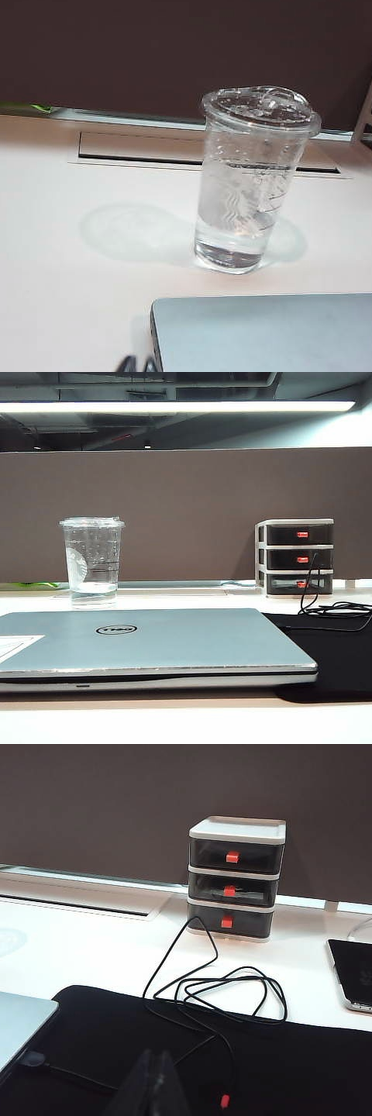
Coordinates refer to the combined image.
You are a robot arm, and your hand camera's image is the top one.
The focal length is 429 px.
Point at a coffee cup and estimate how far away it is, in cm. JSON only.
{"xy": [250, 190], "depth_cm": 33.9}
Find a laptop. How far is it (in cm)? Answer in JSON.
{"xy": [316, 356], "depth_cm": 28.7}
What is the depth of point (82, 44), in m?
0.608
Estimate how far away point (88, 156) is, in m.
0.557
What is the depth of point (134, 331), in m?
0.311
